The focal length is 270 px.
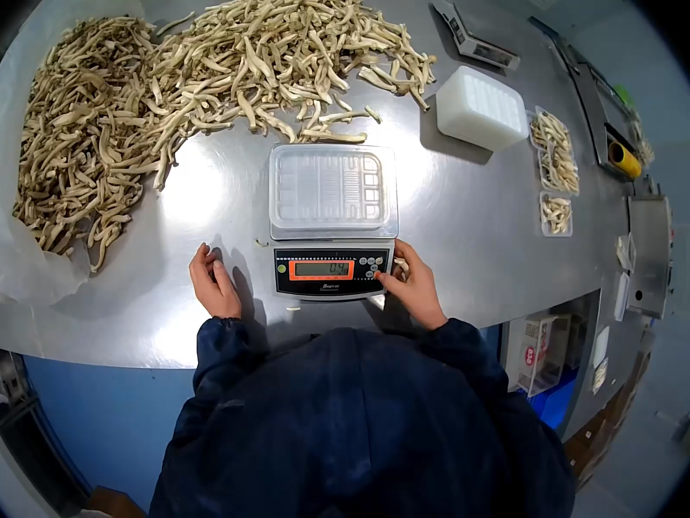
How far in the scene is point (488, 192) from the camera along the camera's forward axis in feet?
1.71

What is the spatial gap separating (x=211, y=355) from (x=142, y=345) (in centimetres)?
22.4

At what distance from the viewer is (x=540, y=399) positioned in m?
1.19

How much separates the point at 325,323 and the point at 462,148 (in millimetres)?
464

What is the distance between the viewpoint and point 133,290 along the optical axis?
0.40 meters

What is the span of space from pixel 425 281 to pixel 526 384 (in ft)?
4.92

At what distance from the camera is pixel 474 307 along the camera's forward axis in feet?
1.69

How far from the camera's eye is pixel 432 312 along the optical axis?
0.38 m

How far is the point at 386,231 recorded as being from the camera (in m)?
0.38

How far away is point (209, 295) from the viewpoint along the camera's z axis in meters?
0.38

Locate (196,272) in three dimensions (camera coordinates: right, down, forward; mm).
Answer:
(-237, 18, 377)

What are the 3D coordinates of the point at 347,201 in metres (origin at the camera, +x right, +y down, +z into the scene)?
(0.004, -0.080, 0.366)

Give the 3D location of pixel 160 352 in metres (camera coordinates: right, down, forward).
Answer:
(-0.374, 0.186, 0.421)

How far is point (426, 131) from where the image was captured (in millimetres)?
492

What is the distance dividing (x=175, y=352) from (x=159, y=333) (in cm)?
5.1

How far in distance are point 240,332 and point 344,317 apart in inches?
7.38

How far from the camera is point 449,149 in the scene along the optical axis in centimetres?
50.1
